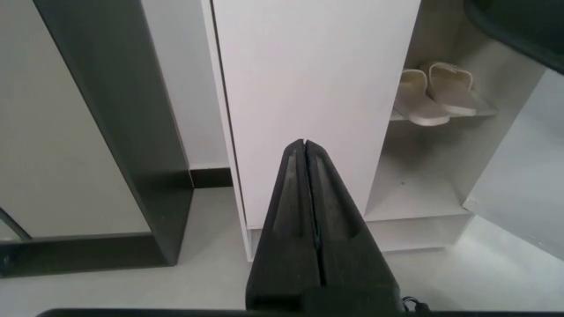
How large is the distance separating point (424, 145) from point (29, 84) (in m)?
0.749

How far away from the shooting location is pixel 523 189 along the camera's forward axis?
0.472 metres

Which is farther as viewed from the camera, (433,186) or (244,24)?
(433,186)

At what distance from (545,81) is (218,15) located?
448mm

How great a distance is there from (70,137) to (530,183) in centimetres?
70.5

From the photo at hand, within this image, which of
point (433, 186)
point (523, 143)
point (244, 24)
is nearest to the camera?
point (244, 24)

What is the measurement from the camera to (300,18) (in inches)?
12.48

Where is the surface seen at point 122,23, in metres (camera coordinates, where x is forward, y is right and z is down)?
(0.446, -0.251, -0.220)

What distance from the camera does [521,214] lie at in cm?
49.1

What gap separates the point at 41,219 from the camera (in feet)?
1.618

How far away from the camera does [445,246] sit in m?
0.622

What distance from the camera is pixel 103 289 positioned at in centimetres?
59.0

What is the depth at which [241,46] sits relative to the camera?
1.092 ft

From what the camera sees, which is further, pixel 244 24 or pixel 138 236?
pixel 138 236

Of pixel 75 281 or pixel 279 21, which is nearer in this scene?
pixel 279 21

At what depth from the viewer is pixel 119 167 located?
0.438 metres

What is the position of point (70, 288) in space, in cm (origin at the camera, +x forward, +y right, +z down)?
(59.2, -44.4, 26.2)

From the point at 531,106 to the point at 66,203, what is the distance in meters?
0.746

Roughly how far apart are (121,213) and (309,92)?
38.6 centimetres

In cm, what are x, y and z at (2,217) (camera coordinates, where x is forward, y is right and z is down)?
(48.1, -47.6, 9.3)

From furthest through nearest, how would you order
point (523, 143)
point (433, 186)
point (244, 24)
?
point (433, 186) → point (523, 143) → point (244, 24)

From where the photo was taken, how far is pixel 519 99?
16.98 inches
